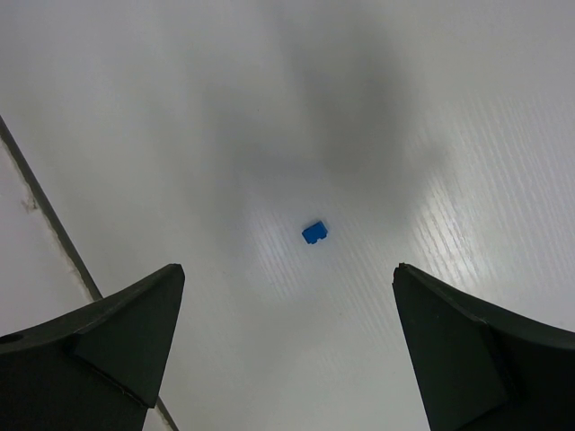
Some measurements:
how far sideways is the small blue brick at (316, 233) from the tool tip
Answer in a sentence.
With respect to the gripper tips, the lateral displacement of the small blue brick at (316, 233) is 2.0 cm to the right.

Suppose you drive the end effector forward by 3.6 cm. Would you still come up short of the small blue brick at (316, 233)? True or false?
True

